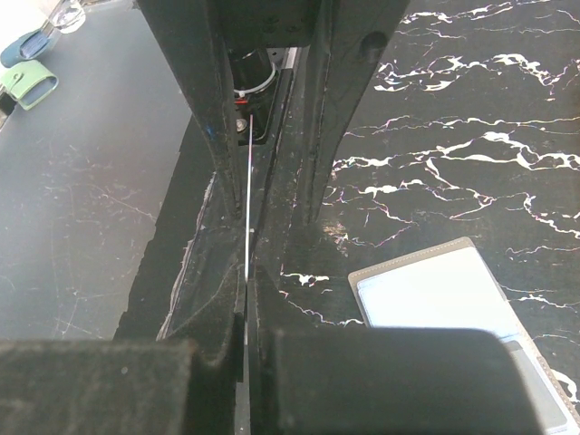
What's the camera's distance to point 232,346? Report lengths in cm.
Approximately 7.3 cm.
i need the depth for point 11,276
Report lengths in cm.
Approximately 44.2 cm.
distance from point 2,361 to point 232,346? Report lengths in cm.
Approximately 4.7 cm.
